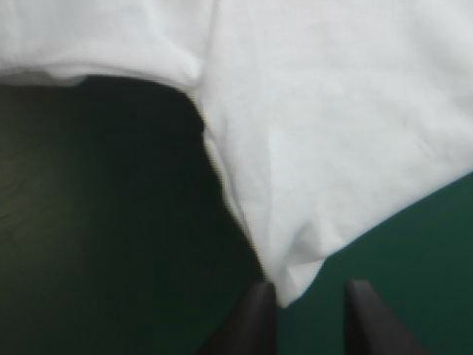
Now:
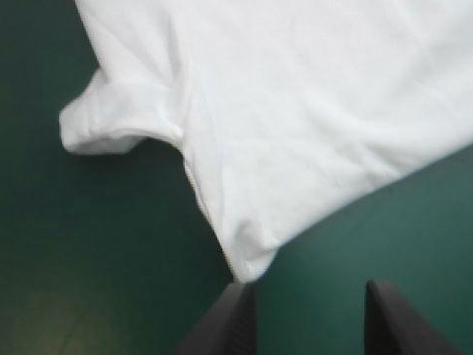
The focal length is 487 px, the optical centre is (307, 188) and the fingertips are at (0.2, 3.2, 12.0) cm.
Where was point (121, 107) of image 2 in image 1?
[69, 10]
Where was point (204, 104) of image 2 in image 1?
[243, 6]
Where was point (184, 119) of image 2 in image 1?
[205, 42]
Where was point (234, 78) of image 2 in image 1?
out of view
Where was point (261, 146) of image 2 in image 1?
[329, 84]
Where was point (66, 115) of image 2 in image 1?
out of view
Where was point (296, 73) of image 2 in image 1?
out of view
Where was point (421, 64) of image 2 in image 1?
out of view
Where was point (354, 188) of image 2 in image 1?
[470, 163]
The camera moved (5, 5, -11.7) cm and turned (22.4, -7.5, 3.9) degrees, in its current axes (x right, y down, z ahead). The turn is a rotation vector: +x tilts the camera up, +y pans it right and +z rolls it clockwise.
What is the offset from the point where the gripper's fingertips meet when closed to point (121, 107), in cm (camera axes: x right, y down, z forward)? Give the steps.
Same point in image 1: (69, 10)
Lens distortion: small
With the camera's turn undone = (69, 10) rotated by (-22.4, 7.5, -3.9) degrees = (150, 224)
Shift in y = 224 - 107 = 117 px
Pixels from centre = 224 - 188 = 36 px
Depth = (focal length × move down - pixels from centre × move ahead) / shift = (487 × 5 - 36 × (-11.7)) / 117 = (2435 - (-421.2)) / 117 = 2856.2 / 117 = 24.4 cm
Right of the camera = (x - centre x) × depth / focal length = (121 - 307) × 24.4 / 487 = -9.3 cm
Down from the camera = (y - centre y) × depth / focal length = (107 - 188) × 24.4 / 487 = -4.1 cm
From the fingertips = (right, down, depth) - fingertips = (-9.3, -4.1, 24.4) - (0.2, 3.2, 12.0) = (-9.5, -7.3, 12.4) cm
If I closed now, would that point be between the fingertips? no
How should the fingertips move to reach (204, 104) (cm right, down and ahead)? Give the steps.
Same point in image 1: (243, 6)
Lens distortion: small
With the camera's turn undone = (243, 6) rotated by (-22.4, 7.5, -3.9) degrees = (305, 207)
Shift in y = 207 - 104 = 103 px
Pixels from centre = 207 - 188 = 19 px
Depth = (focal length × move down - pixels from centre × move ahead) / shift = (487 × 5 - 19 × (-11.7)) / 103 = (2435 - (-222.3)) / 103 = 2657.3 / 103 = 25.8 cm
Right of the camera = (x - centre x) × depth / focal length = (204 - 307) × 25.8 / 487 = -5.5 cm
Down from the camera = (y - centre y) × depth / focal length = (104 - 188) × 25.8 / 487 = -4.5 cm
From the fingertips = (right, down, depth) - fingertips = (-5.5, -4.5, 25.8) - (0.2, 3.2, 12.0) = (-5.7, -7.7, 13.8) cm
If I closed now, would that point be between the fingertips? no
